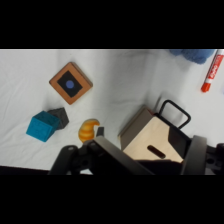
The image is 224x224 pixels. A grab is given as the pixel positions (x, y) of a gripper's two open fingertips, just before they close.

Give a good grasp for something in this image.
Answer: [[33, 112], [57, 135]]

